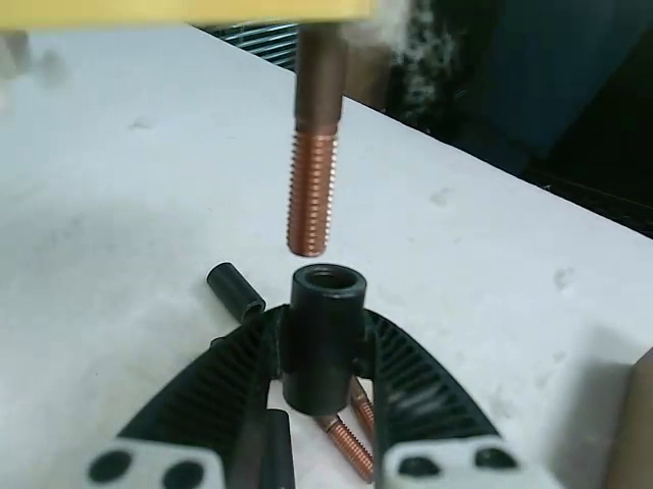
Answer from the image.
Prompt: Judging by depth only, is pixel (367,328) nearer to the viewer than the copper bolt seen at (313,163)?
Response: no

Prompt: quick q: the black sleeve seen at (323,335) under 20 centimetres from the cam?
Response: yes

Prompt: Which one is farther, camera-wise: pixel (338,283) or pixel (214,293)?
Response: pixel (214,293)

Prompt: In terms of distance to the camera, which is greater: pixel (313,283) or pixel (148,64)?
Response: pixel (148,64)

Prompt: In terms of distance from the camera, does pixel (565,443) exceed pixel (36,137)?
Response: no

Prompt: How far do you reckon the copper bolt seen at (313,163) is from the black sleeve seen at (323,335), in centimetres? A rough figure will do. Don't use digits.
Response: four centimetres

